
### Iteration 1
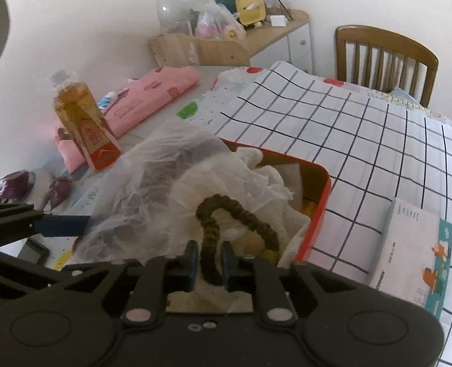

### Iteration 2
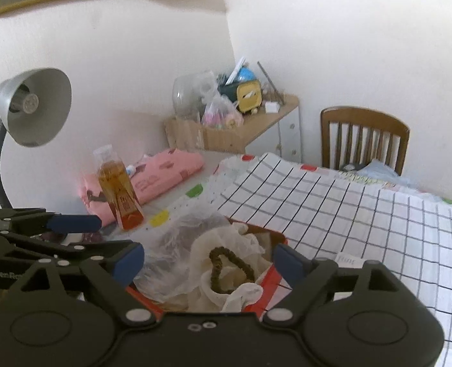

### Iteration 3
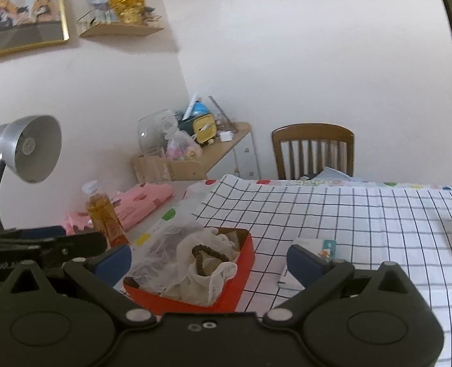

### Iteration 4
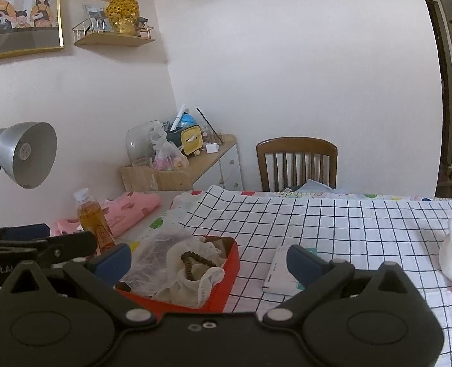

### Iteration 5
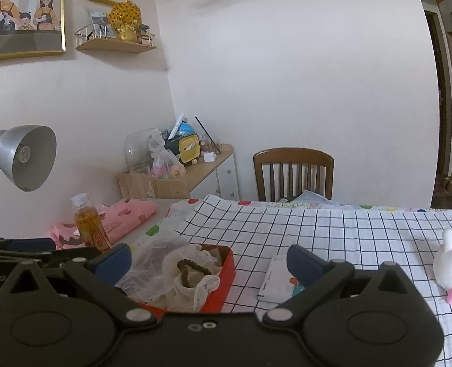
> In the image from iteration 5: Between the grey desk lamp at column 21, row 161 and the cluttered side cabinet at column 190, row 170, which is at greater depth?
the cluttered side cabinet
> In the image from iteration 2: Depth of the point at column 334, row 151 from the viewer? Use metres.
1.127m
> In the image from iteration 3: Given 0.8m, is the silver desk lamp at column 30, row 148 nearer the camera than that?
yes
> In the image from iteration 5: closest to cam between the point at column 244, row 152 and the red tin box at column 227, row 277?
the red tin box at column 227, row 277
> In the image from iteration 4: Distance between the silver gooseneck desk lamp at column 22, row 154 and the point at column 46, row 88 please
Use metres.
0.457m
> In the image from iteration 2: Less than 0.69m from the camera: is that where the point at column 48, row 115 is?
yes
